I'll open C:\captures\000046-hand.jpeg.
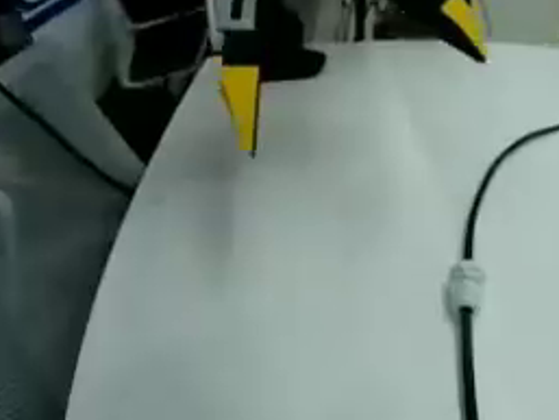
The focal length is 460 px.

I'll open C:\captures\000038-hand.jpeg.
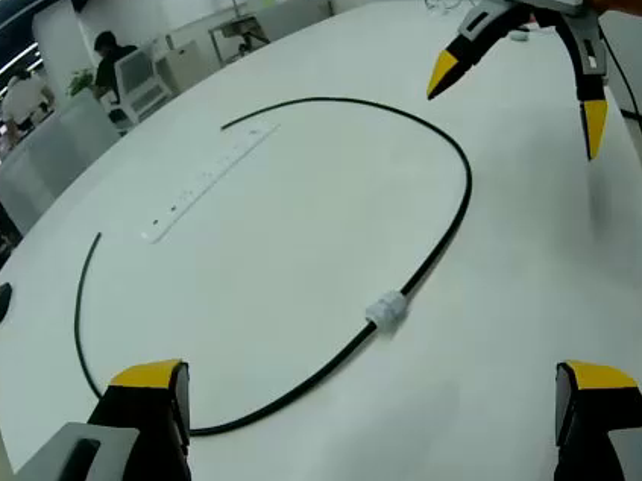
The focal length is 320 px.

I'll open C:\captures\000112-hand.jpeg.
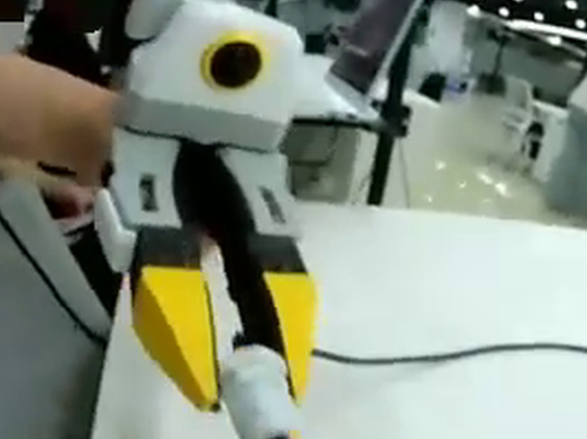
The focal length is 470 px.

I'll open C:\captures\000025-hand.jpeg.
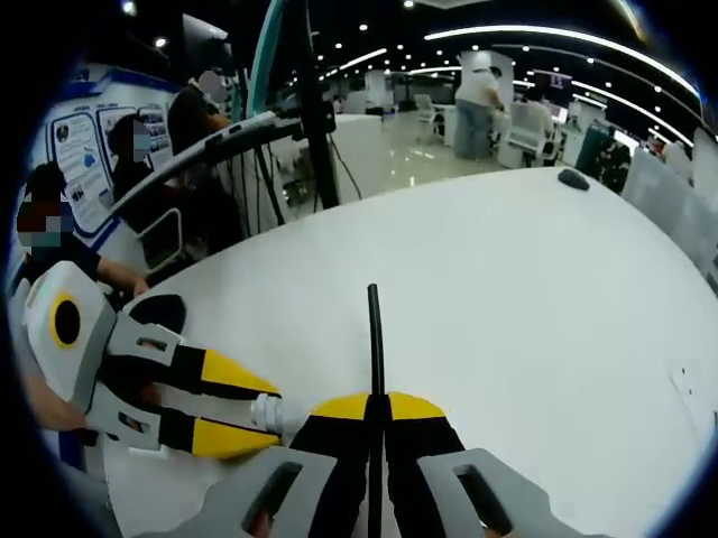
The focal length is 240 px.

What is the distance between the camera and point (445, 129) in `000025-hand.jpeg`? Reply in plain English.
The z-distance from the camera to point (445, 129) in `000025-hand.jpeg` is 3377 millimeters.

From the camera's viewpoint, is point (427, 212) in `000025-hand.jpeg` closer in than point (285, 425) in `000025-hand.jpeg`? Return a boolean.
False

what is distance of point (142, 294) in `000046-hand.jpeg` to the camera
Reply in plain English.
In camera coordinates, point (142, 294) in `000046-hand.jpeg` has a depth of 300 millimeters.

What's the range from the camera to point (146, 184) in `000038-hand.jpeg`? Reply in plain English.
From where the picture was taken, point (146, 184) in `000038-hand.jpeg` is about 536 millimeters away.

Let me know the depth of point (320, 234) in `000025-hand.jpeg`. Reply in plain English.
Point (320, 234) in `000025-hand.jpeg` lies at roughly 277 millimeters from the camera.

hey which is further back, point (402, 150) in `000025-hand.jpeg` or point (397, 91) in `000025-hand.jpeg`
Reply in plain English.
Between point (402, 150) in `000025-hand.jpeg` and point (397, 91) in `000025-hand.jpeg`, the more distant from the lens is point (397, 91) in `000025-hand.jpeg`.

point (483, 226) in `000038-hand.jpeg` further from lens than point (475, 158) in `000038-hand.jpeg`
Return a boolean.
False

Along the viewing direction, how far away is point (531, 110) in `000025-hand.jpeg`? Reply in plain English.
Point (531, 110) in `000025-hand.jpeg` lies at roughly 1670 millimeters from the camera.

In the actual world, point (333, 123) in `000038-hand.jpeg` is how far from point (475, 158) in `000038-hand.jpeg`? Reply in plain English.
Point (333, 123) in `000038-hand.jpeg` and point (475, 158) in `000038-hand.jpeg` are 238 millimeters apart.

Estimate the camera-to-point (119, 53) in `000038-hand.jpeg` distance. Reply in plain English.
From the lens, point (119, 53) in `000038-hand.jpeg` is about 2122 millimeters away.

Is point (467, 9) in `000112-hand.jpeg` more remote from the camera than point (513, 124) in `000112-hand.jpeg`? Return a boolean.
True

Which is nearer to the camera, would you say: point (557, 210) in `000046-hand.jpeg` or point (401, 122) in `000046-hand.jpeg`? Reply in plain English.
In the depth comparison of point (557, 210) in `000046-hand.jpeg` and point (401, 122) in `000046-hand.jpeg`, the closer one is point (557, 210) in `000046-hand.jpeg`.

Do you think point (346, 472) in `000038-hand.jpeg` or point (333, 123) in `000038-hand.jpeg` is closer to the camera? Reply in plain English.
Comparing point (346, 472) in `000038-hand.jpeg` with point (333, 123) in `000038-hand.jpeg`, the nearer to the camera is point (346, 472) in `000038-hand.jpeg`.

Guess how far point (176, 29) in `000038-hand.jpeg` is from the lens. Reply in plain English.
Seen from the camera, point (176, 29) in `000038-hand.jpeg` lies at a depth of 3466 millimeters.

